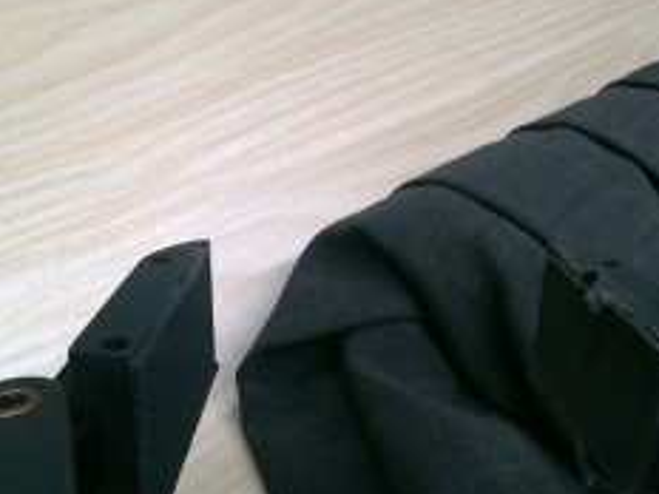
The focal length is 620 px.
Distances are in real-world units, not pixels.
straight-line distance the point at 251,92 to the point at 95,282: 0.09 m.
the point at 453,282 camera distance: 0.15 m.
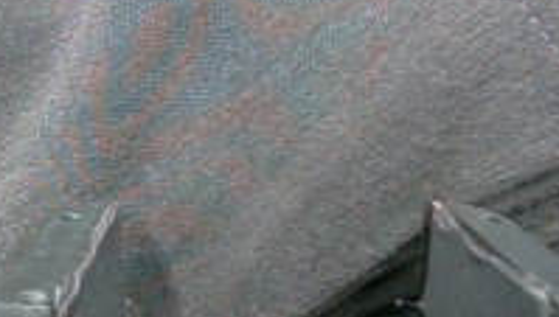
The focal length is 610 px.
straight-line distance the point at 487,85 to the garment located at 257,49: 0.05 m.
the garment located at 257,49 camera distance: 0.14 m.
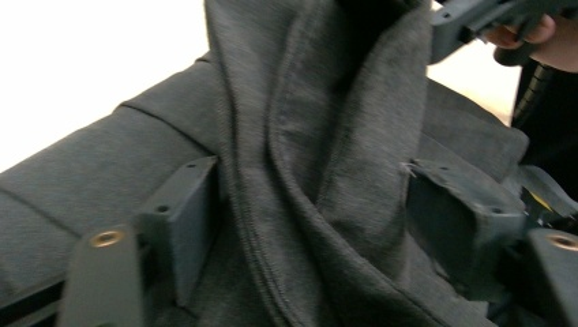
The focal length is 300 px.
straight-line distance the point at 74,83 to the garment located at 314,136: 0.16 m.
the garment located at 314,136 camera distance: 0.10 m.
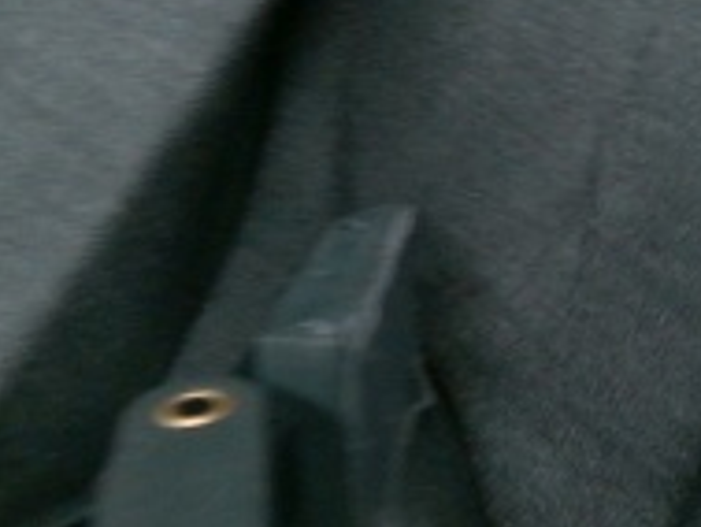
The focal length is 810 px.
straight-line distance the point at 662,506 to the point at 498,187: 0.05 m.
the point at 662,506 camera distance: 0.08 m.
